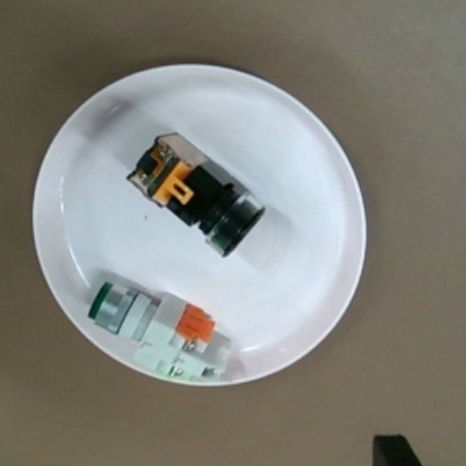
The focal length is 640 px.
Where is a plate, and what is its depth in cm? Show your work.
Pixel: (277, 296)
Edge pixels: (33, 226), (365, 226)
Apparent span = 365 − 33 = 332 px
True span ≈ 18.4 cm
Depth = focal length × true span / apparent span = 640 × 18.4 / 332 = 35.5 cm
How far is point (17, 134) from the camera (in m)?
0.36
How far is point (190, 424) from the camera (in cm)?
40.0
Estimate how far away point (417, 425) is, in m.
0.38
